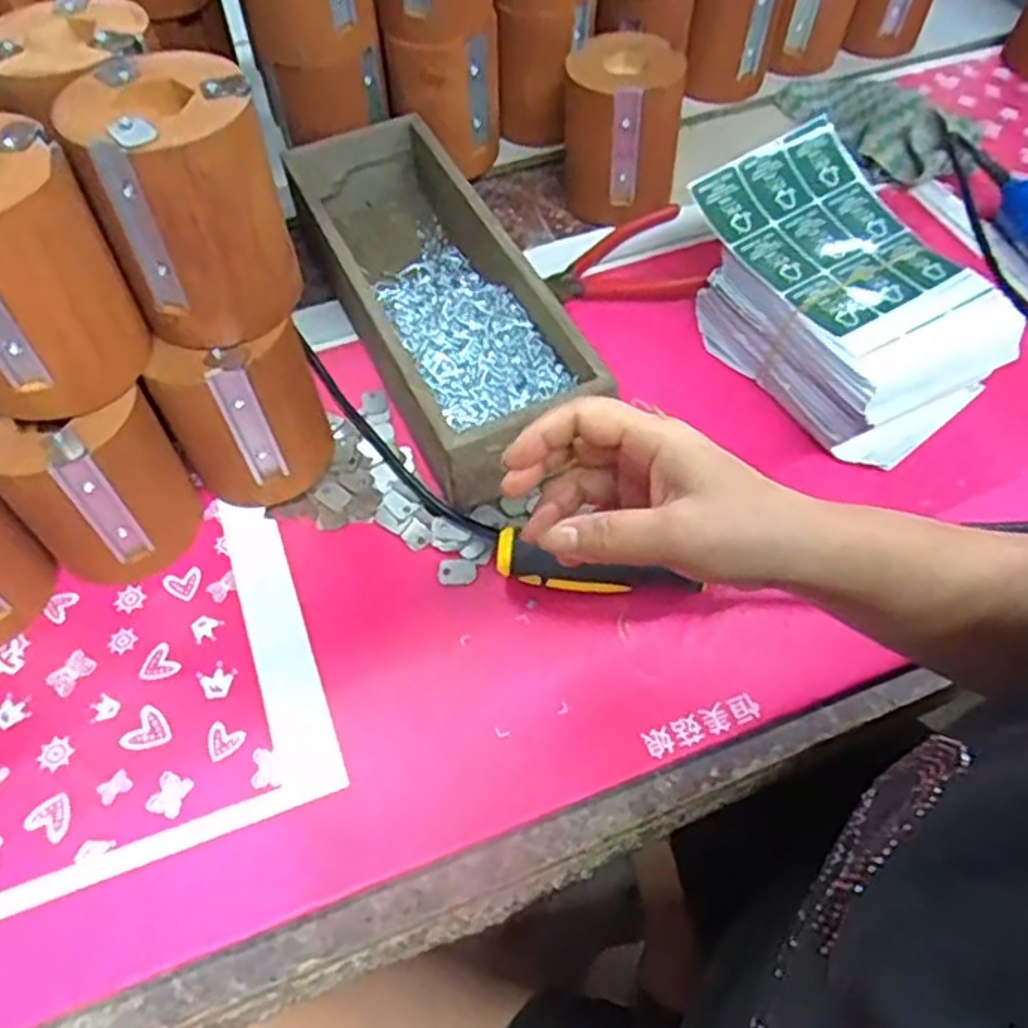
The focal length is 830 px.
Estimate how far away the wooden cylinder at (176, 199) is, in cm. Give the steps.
Edges: (119, 57), (257, 339)
Actual span ~ 14.3 cm
Span in pixels = sqrt((257 - 119)**2 + (339 - 57)**2) = 314 px
Distance = focal length * actual span / span in pixels = 830 * 14.3 / 314 = 37.8 cm
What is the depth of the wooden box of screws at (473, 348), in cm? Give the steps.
Edges: (302, 146), (494, 502)
Actual span ~ 25.3 cm
Span in pixels = sqrt((494 - 302)**2 + (502 - 146)**2) = 404 px
Distance = focal length * actual span / span in pixels = 830 * 25.3 / 404 = 52.0 cm
